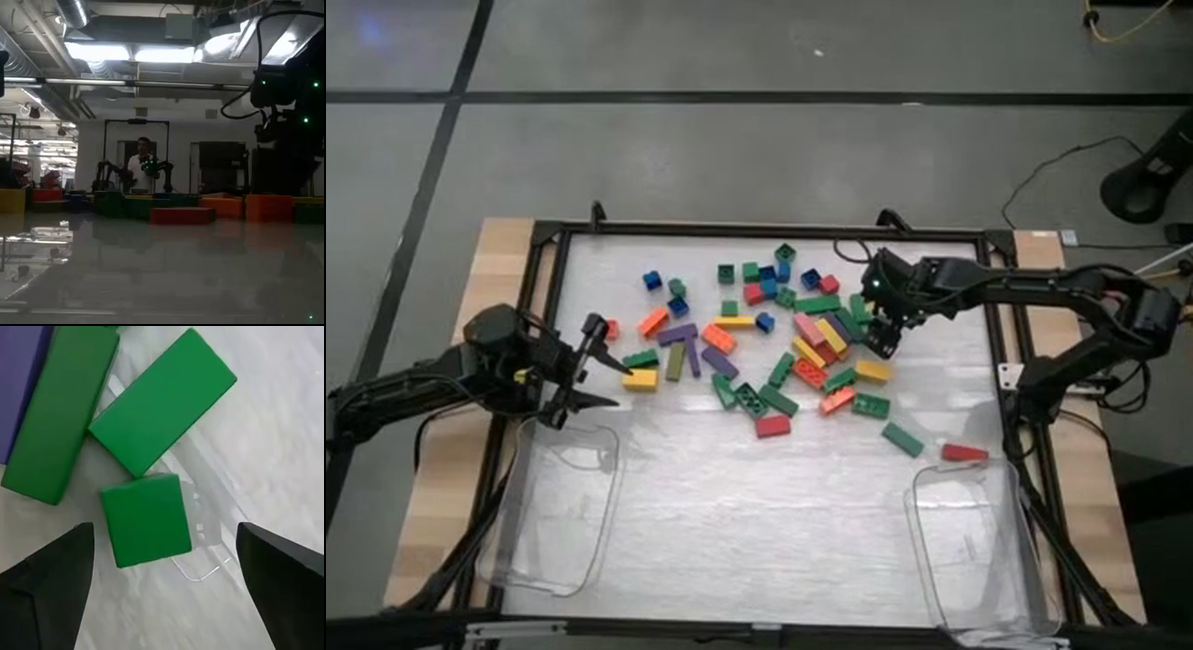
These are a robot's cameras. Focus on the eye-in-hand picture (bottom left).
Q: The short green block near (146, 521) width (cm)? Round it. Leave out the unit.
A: 3
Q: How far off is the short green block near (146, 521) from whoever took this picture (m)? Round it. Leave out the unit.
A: 0.12
